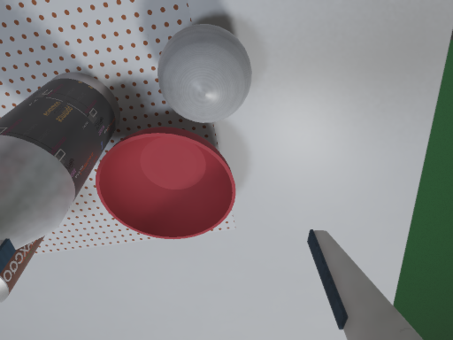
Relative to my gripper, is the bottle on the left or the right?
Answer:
left
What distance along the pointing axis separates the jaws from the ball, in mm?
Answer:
104 mm
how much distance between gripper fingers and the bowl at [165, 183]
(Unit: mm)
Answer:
200 mm
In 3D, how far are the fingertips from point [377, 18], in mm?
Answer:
225 mm
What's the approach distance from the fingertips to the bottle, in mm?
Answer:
71 mm
